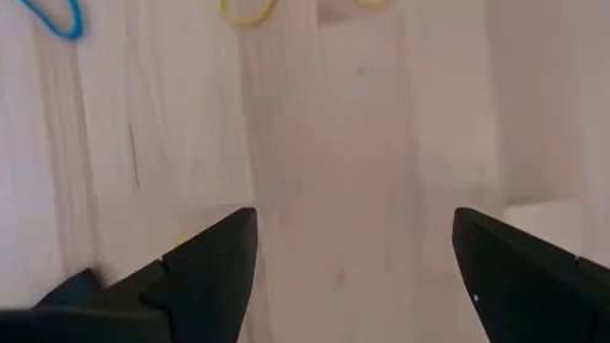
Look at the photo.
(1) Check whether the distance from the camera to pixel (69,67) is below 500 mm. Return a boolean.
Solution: True
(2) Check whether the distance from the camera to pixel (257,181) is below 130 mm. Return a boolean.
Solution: False
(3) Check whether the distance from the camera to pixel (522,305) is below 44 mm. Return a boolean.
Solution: False
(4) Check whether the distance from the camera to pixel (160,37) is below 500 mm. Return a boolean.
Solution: True
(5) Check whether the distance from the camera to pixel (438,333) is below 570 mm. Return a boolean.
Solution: True
